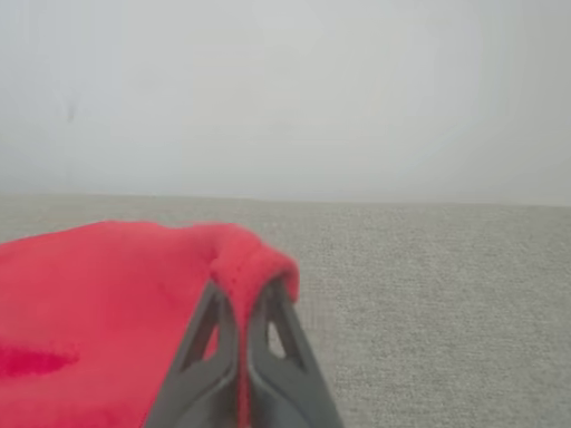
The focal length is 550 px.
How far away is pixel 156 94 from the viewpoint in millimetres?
469

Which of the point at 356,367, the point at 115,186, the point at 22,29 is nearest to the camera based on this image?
the point at 356,367

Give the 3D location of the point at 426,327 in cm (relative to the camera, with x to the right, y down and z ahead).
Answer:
(6.8, 5.4, 25.6)

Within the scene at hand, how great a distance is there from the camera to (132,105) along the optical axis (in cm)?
47.3

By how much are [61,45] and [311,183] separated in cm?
23.9

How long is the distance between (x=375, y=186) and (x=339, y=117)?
0.239ft

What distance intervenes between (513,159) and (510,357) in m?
0.289

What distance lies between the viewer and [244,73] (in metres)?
0.460

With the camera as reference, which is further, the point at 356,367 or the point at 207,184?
the point at 207,184

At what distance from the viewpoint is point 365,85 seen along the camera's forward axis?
1.518 feet

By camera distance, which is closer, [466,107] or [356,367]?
[356,367]

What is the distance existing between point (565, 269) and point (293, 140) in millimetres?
249

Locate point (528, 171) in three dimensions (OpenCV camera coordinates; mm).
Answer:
(215, -37, 493)

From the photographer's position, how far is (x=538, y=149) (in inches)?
19.09

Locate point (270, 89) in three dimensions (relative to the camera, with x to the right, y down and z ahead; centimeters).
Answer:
(-1.2, -10.2, 46.6)

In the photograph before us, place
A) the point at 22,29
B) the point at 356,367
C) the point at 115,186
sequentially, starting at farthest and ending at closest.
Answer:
the point at 115,186, the point at 22,29, the point at 356,367

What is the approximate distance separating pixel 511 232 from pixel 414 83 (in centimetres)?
16.7

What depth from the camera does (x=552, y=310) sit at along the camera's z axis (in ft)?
0.899

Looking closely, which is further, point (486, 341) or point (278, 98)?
point (278, 98)

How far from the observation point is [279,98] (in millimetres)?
469

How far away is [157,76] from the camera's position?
1.515 ft

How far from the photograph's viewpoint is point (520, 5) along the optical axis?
0.433m

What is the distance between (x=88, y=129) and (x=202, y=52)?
4.84 inches
